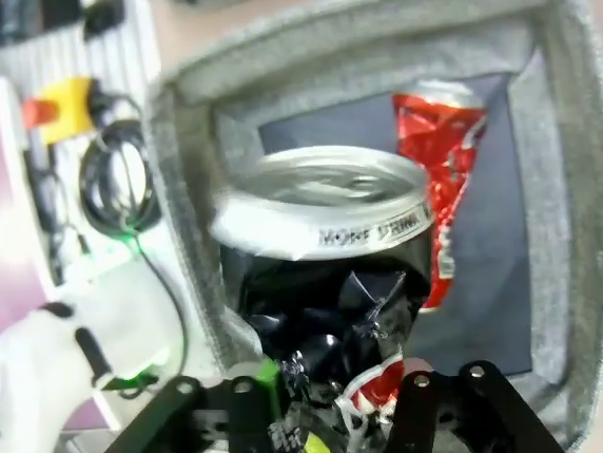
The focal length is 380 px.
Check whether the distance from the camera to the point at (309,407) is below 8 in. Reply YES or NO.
YES
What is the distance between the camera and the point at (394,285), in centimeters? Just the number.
10.3
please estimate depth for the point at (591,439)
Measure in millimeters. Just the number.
235
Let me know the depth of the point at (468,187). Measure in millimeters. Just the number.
218
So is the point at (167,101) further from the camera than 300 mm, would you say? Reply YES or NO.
NO
